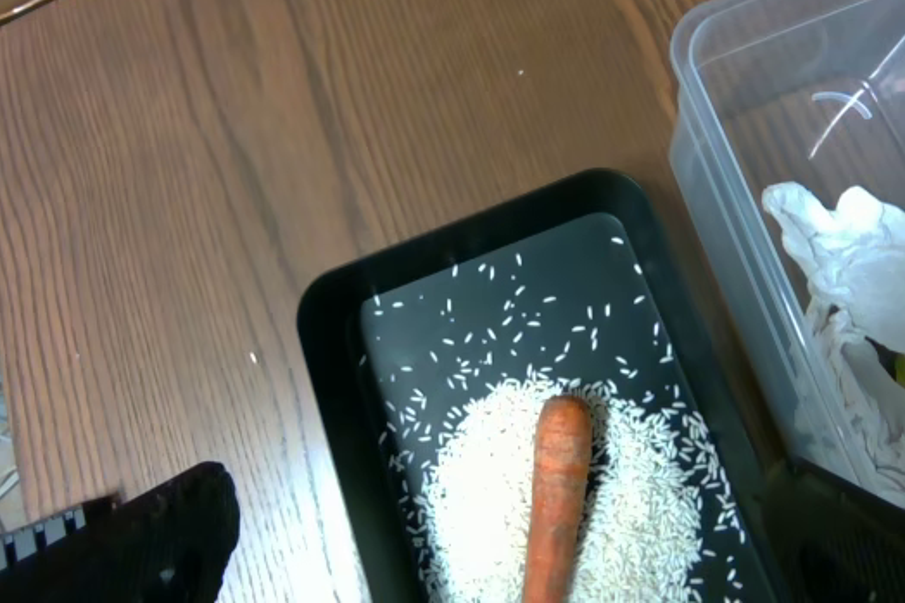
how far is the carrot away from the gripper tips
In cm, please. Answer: Around 18.0 centimeters.
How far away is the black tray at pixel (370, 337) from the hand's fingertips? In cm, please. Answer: Around 23.4 centimeters.
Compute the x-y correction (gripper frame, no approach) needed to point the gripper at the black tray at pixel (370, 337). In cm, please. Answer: Left 7.0 centimeters / down 9.1 centimeters.
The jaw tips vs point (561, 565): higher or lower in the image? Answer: Higher.
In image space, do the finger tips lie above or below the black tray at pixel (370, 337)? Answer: Below.
